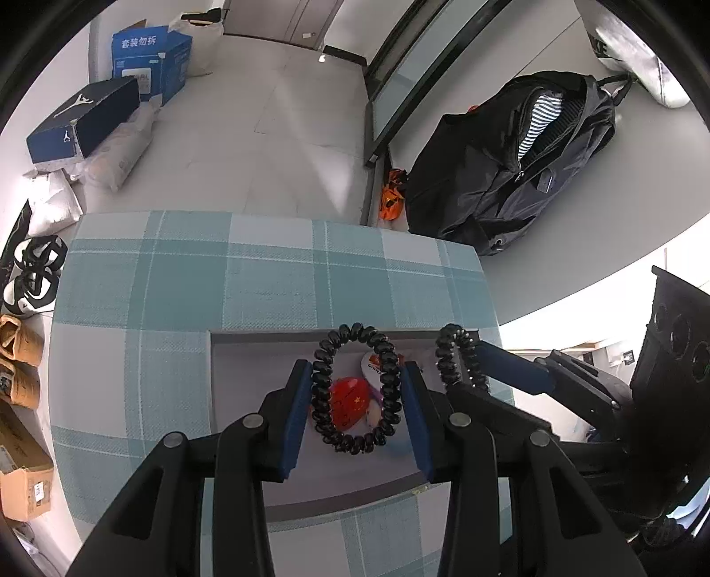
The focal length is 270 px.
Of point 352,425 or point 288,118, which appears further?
point 288,118

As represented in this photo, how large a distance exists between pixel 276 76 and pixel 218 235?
4.755 feet

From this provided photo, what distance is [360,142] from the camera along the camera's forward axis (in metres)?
1.039

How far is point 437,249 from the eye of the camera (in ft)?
0.960

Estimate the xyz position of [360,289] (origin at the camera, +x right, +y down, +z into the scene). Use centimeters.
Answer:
(0.5, -1.1, 23.1)

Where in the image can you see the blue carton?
[151, 62]

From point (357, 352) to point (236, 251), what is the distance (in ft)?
0.394

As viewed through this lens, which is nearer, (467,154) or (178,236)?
(178,236)

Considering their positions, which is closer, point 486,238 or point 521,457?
point 521,457

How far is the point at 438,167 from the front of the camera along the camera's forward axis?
43.7cm

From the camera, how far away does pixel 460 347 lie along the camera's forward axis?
13.3 centimetres

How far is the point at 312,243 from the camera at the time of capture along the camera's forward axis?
0.225 m

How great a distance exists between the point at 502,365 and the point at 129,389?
0.231 meters

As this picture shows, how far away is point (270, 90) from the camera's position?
0.954m

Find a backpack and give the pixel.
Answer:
[523, 164]

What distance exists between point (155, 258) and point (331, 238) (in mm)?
150

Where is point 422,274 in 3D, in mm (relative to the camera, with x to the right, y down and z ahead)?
(68, -29, 269)

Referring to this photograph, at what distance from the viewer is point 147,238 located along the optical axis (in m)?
0.162

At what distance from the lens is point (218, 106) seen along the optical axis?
2.590 feet
